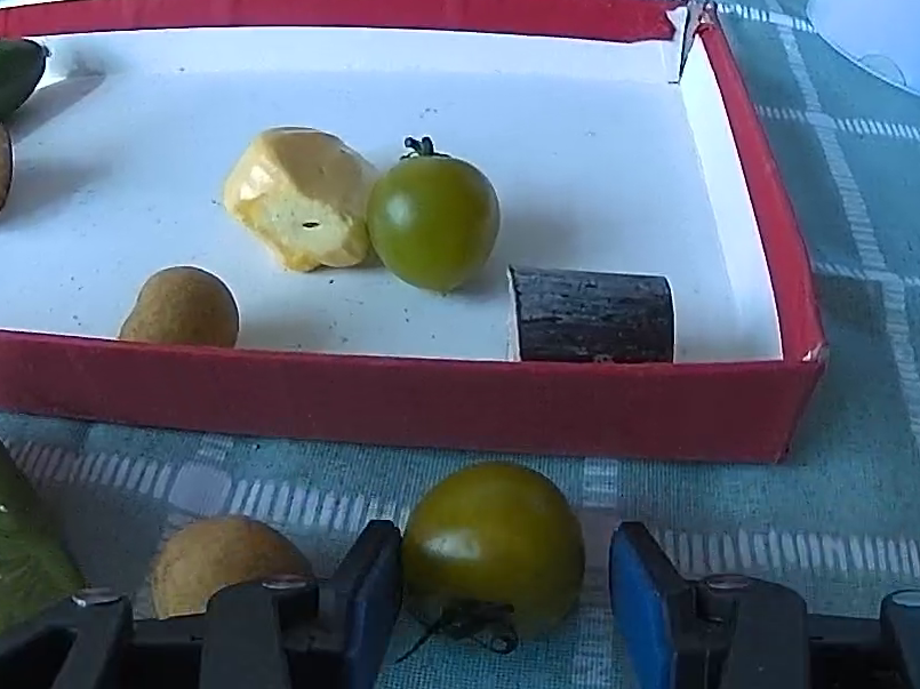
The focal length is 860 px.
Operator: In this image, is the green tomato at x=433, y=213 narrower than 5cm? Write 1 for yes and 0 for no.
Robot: 1
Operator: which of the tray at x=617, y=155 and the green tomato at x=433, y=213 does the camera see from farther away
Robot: The tray is the more distant one.
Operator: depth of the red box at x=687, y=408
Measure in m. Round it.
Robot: 0.18m.
